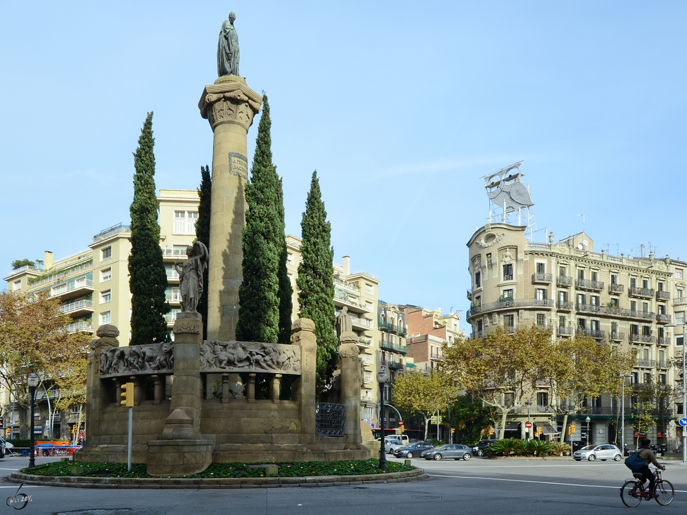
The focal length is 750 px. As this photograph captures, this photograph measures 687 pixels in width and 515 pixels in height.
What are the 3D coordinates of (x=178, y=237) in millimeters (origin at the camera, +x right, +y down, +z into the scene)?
(-15143, -1817, 69438)

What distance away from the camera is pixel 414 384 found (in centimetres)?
7931

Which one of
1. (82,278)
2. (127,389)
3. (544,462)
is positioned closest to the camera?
(127,389)

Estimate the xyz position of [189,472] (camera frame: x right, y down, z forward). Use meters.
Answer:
(-4.60, 6.40, 22.48)

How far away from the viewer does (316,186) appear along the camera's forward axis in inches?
1346

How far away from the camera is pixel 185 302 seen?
2500 cm

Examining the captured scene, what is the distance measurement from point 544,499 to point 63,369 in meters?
46.0

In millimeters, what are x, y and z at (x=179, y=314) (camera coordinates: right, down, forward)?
(-5450, 1893, 25078)

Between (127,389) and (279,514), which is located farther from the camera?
(127,389)

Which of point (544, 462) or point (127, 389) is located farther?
point (544, 462)

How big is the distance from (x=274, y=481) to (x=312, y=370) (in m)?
5.51

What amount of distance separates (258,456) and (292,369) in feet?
11.0

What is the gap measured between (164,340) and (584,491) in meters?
18.4

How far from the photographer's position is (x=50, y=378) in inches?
2362

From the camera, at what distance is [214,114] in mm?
31234

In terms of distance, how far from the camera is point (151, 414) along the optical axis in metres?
25.0

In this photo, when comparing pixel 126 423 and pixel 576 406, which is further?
pixel 576 406

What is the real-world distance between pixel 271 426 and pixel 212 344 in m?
3.36

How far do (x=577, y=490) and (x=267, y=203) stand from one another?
15.1 meters

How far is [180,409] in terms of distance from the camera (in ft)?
77.4

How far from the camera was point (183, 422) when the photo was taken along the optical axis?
23266 mm

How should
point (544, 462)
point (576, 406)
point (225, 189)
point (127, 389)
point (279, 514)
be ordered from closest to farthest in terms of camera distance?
point (279, 514)
point (127, 389)
point (225, 189)
point (544, 462)
point (576, 406)

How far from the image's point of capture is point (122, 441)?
2558cm
